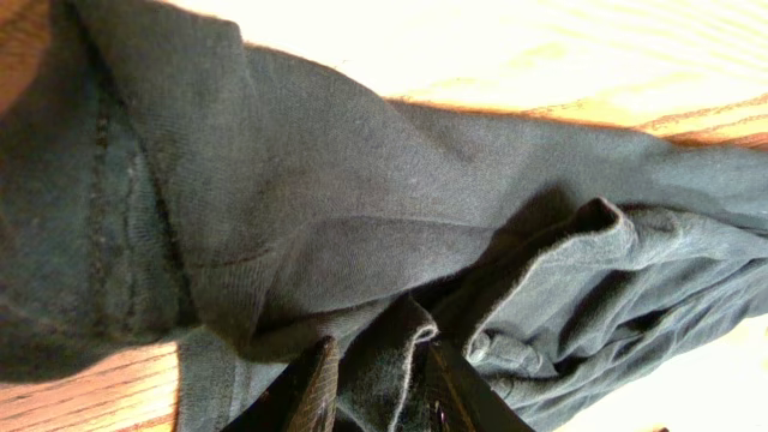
Q1. How far left or right should I steer the arm to line up with the dark garment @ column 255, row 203, in centimetres?
A1. It's 3.0 cm to the left.

Q2. Along the approach axis, how far is the dark garment ahead of the jaws, in centimetres?
A2. 1.3 cm.

